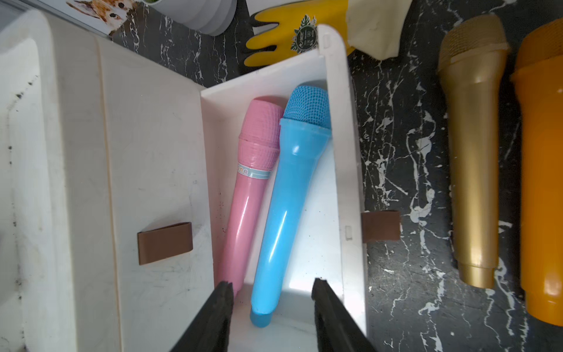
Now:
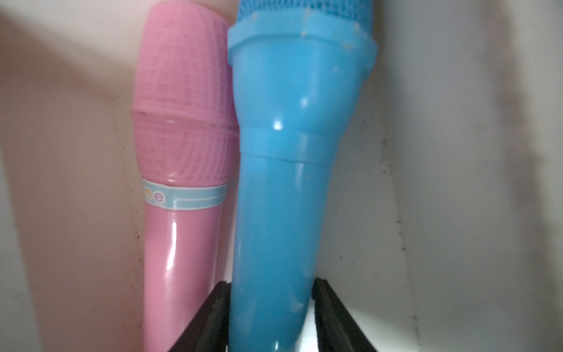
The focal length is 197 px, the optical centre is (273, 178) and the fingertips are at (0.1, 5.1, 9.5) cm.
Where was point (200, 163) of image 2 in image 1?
[263, 161]
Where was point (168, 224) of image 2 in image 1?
[247, 183]
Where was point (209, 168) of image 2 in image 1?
[265, 163]
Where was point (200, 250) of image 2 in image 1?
[257, 197]
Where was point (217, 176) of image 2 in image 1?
[268, 166]
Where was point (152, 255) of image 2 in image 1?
[239, 194]
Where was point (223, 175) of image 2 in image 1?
[270, 166]
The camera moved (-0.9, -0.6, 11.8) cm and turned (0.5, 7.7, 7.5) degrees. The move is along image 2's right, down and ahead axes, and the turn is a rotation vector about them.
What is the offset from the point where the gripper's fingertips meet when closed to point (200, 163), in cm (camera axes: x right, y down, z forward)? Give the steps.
In image 1: (263, 161)
Lens distortion: small
Without the rotation = (263, 161) rotated by (-0.5, -7.7, -7.5) degrees = (234, 166)
Shift in x = 234 - 200 = 34 px
Pixels from centre = 234 - 273 = -39 px
Depth = (focal length * move right - pixels from centre * move ahead) / shift = (197 * (-0.9) - (-39) * 11.8) / 34 = (-177.3 - (-460.2)) / 34 = 282.9 / 34 = 8.3 cm
Right of the camera = (x - centre x) * depth / focal length = (200 - 273) * 8.3 / 197 = -3.1 cm
Down from the camera = (y - centre y) * depth / focal length = (163 - 178) * 8.3 / 197 = -0.6 cm
Offset = (right, down, depth) - fingertips = (-3.1, -0.6, 8.3) - (0.1, 5.1, 9.5) = (-3.2, -5.7, -1.2) cm
Between the fingers? no
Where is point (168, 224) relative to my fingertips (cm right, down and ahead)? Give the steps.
In image 1: (247, 183)
Lens distortion: small
Without the rotation = (247, 183) rotated by (-0.5, -7.7, -7.5) degrees = (220, 190)
Shift in x = 220 - 168 = 52 px
Pixels from centre = 220 - 273 = -53 px
Depth = (focal length * move right - pixels from centre * move ahead) / shift = (197 * (-0.9) - (-53) * 11.8) / 52 = (-177.3 - (-625.4)) / 52 = 448.1 / 52 = 8.6 cm
Right of the camera = (x - centre x) * depth / focal length = (168 - 273) * 8.6 / 197 = -4.6 cm
Down from the camera = (y - centre y) * depth / focal length = (224 - 178) * 8.6 / 197 = 2.0 cm
Offset = (right, down, depth) - fingertips = (-4.6, 2.0, 8.6) - (0.1, 5.1, 9.5) = (-4.7, -3.1, -0.9) cm
Between the fingers? no
